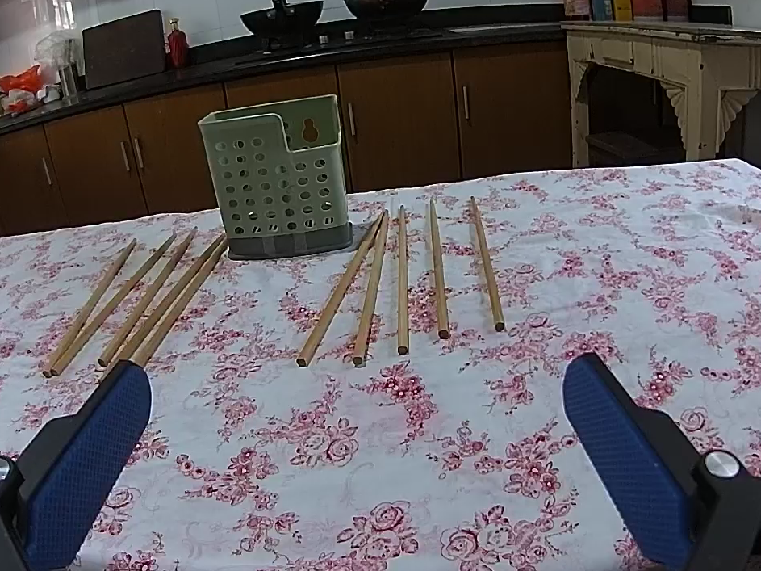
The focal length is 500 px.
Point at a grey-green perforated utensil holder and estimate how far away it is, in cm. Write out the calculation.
Position in the image: (271, 158)
Edge pixels: (216, 189), (343, 170)
Size in pixels = sqrt((343 - 216)**2 + (189 - 170)**2) = 128 px
Actual size ~ 12.3 cm
Depth = focal length * actual size / size in pixels = 500 * 12.3 / 128 = 48.0 cm
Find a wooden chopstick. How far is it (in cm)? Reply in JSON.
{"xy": [487, 264], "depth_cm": 41.8}
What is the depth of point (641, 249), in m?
0.400
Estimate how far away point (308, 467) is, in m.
0.240
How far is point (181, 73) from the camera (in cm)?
177.7
